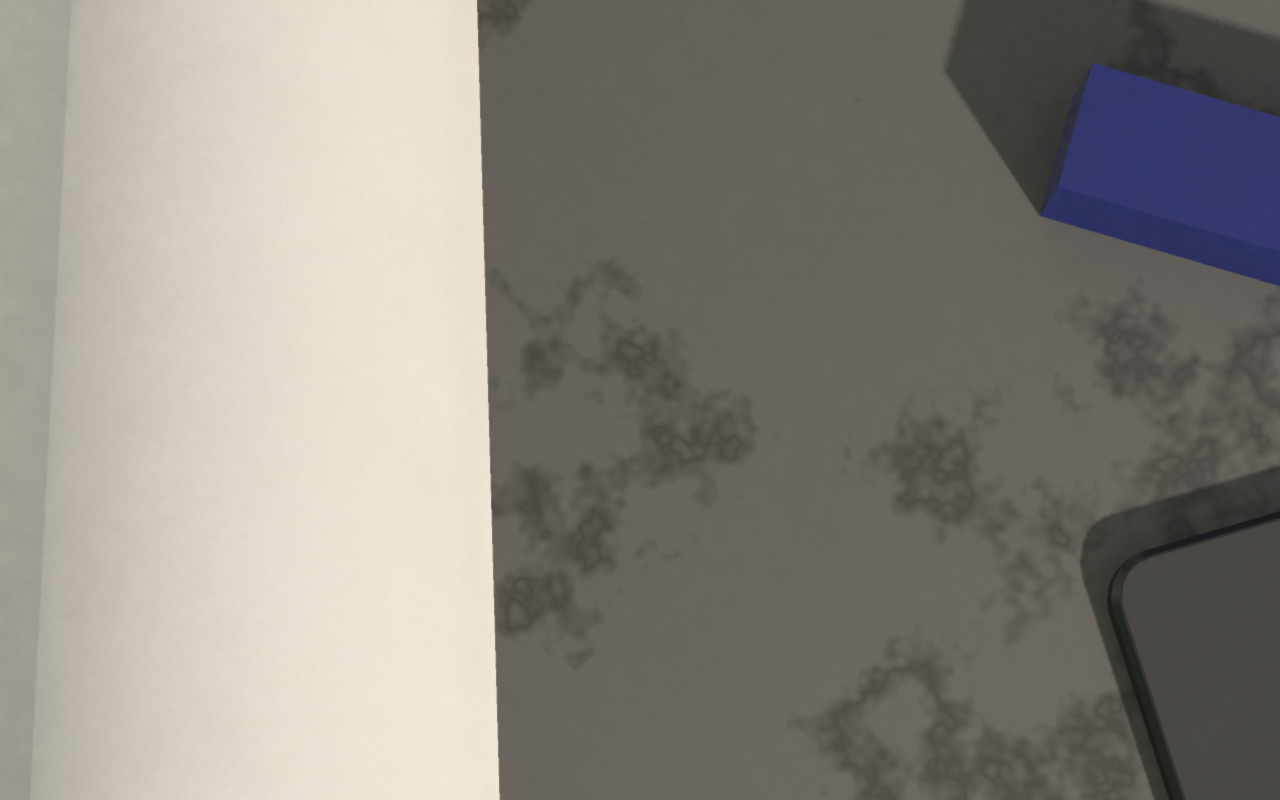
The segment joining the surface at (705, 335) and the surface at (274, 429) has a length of 30.0 centimeters.
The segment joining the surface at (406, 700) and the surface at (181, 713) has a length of 2.7 centimeters.
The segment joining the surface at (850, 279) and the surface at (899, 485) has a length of 4.7 centimeters.
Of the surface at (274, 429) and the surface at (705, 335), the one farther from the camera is the surface at (705, 335).
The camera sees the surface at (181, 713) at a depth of 28.9 centimeters.
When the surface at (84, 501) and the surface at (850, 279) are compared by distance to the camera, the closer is the surface at (84, 501).
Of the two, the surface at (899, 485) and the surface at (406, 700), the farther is the surface at (899, 485).
